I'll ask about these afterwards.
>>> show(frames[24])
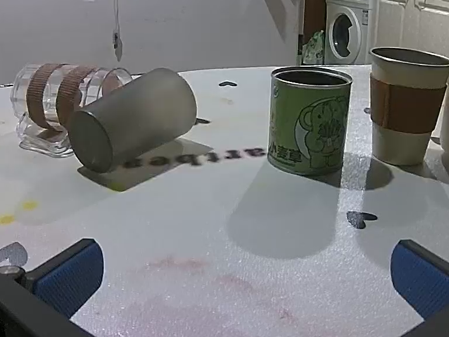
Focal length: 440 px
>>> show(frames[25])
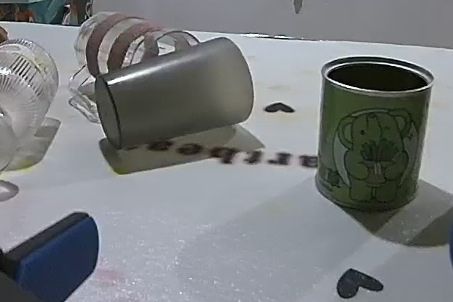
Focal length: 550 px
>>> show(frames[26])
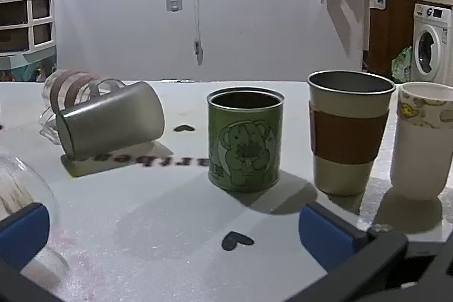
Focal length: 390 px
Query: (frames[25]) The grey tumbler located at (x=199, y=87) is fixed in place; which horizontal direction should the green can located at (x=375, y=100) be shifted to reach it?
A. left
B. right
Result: A. left
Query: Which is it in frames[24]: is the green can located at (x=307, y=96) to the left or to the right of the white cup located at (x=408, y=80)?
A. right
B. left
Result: B. left
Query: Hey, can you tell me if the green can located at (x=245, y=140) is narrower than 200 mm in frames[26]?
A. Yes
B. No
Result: A. Yes
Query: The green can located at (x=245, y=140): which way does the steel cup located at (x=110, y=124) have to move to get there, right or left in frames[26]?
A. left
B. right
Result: B. right
